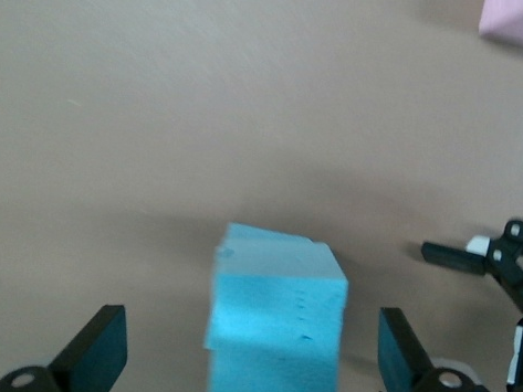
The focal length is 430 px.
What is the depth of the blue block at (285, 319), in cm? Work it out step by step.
True size ≈ 5.3 cm
Opposite edges: (212, 312), (341, 325)
Size in the image = √((341 - 212)² + (325 - 312)²) = 130 px
Depth = focal length · true size / size in the image = 430 · 5.3 / 130 = 17.5 cm
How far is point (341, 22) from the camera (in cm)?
29.7
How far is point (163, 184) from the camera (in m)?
0.30
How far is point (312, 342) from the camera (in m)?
0.18
